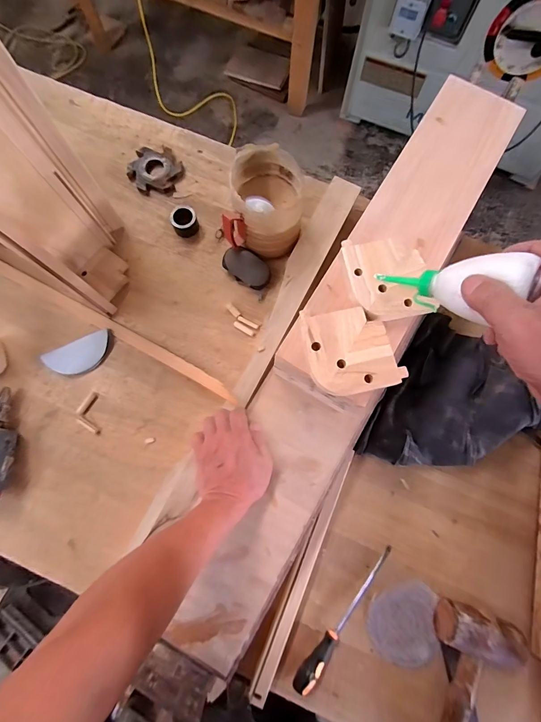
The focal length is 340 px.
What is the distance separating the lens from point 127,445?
0.560m

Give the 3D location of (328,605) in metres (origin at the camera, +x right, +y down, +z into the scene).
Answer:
(0.089, 0.373, 0.520)

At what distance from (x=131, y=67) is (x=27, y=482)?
6.661 ft

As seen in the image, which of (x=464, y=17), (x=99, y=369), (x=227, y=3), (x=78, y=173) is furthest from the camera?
(x=227, y=3)

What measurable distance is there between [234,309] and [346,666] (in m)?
0.581

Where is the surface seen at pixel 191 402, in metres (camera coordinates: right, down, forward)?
(-0.133, 0.069, 0.570)

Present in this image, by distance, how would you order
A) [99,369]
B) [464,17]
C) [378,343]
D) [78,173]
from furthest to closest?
[464,17] > [99,369] > [78,173] > [378,343]

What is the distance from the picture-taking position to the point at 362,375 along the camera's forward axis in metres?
0.382

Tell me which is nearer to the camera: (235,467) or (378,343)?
(378,343)

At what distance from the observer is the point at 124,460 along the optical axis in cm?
55.5

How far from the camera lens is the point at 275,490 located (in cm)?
48.4

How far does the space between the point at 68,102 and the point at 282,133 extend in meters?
1.107

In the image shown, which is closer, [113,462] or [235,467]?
[235,467]

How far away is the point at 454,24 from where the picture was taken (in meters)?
1.065

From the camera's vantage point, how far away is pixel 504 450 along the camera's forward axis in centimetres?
55.3

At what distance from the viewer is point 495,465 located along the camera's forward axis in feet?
1.823

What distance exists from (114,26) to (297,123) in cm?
105.8

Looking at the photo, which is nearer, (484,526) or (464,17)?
(484,526)

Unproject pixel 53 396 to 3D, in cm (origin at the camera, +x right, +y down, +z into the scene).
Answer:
(-36.5, 5.9, 57.2)

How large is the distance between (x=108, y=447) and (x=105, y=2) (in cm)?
216.6

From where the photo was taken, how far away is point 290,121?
5.180ft

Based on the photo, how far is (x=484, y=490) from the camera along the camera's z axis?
55.7cm

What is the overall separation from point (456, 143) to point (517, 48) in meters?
1.022
